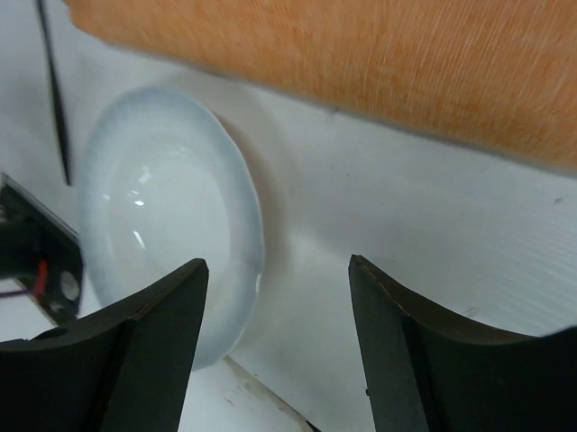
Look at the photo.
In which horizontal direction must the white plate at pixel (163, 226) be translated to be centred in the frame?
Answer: right
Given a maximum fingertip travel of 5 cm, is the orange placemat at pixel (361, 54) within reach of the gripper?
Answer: no
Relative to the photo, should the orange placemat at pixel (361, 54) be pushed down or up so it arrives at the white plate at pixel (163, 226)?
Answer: down
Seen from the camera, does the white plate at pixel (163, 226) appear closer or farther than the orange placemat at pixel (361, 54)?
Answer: farther
